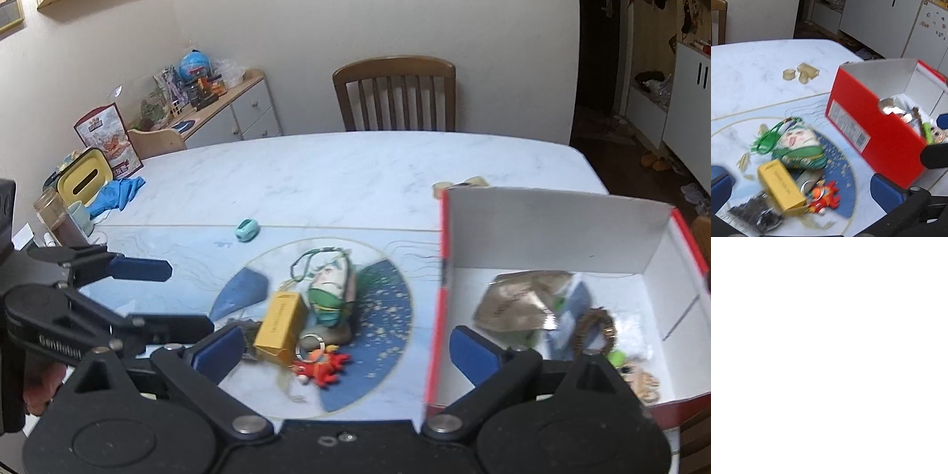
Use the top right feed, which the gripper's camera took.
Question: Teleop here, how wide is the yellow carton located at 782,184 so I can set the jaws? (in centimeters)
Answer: Approx. 3.9 centimeters

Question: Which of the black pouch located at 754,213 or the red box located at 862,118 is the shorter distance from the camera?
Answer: The black pouch

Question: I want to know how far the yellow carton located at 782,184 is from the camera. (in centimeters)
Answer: Approx. 26.3 centimeters

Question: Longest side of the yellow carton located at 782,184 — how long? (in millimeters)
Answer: Approx. 82 millimeters

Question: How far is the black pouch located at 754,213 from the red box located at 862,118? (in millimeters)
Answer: Approx. 214 millimeters

